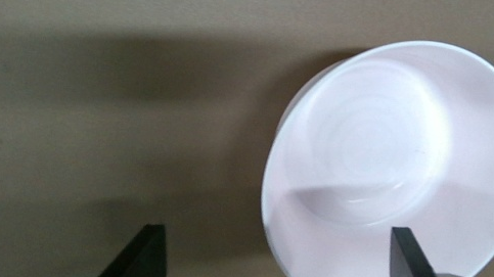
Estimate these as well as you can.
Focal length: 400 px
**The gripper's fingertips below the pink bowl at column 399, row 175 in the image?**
yes

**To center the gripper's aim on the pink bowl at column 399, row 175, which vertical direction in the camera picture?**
up

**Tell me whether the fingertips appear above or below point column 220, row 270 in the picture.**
above

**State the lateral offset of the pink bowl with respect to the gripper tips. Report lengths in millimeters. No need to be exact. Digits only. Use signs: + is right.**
61

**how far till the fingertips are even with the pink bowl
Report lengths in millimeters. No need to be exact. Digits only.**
49

